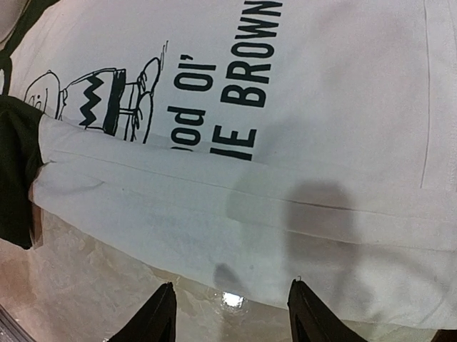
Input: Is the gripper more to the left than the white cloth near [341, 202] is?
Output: yes
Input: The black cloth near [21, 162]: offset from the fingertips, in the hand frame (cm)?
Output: 22.8 to the left, 1.2 up and 12.3 forward
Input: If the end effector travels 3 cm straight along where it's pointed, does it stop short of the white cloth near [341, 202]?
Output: yes
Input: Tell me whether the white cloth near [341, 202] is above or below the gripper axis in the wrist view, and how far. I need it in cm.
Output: 1.0 up
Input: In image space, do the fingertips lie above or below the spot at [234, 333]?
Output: above
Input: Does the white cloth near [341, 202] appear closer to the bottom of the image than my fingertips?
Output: no
